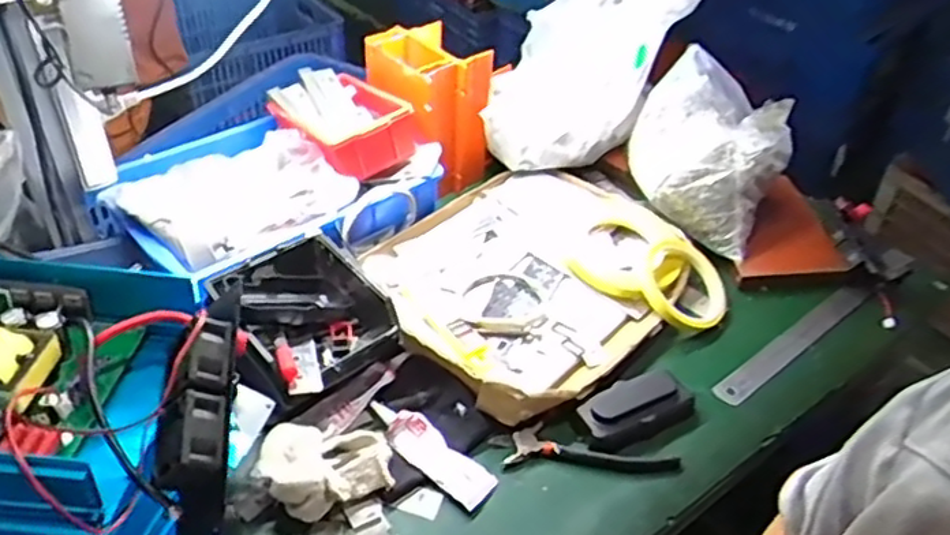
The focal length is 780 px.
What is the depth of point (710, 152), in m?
0.773
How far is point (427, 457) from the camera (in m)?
0.627
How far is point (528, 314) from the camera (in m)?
0.763
